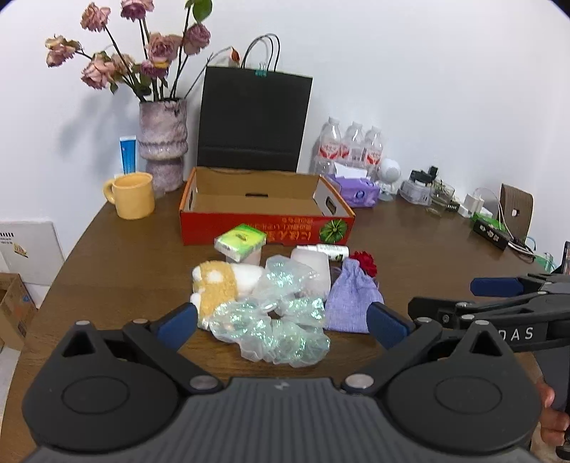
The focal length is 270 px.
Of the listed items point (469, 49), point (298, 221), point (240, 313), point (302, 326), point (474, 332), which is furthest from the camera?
point (469, 49)

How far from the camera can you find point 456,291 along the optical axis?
0.47m

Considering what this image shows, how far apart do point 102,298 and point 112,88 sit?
0.43m

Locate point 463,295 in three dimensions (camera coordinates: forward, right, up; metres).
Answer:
(0.459, 0.380, -0.118)

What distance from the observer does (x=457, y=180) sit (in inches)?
36.74

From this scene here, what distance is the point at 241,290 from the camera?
13.86 inches

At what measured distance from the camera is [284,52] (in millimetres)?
598

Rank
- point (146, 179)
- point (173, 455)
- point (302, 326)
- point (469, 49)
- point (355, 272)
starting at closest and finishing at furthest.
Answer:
point (173, 455) < point (302, 326) < point (355, 272) < point (146, 179) < point (469, 49)

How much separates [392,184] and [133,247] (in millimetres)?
783

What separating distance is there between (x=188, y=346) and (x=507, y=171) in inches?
58.44

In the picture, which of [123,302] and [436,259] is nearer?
[123,302]

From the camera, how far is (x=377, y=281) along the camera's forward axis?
442 mm

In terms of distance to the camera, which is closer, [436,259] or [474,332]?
[474,332]

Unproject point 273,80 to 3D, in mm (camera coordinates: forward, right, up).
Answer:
(542, -22, 371)

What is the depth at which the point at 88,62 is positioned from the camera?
0.48 meters

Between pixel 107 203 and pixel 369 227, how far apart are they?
0.67m

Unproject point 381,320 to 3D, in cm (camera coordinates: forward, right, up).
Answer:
(11.8, 4.8, -3.9)

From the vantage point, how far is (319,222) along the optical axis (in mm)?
499

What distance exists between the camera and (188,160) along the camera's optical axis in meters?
0.72

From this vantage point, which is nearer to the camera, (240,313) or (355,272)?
(240,313)

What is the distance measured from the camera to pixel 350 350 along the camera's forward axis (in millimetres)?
330

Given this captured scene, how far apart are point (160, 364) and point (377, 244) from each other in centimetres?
57.0

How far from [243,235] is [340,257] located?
0.624 feet
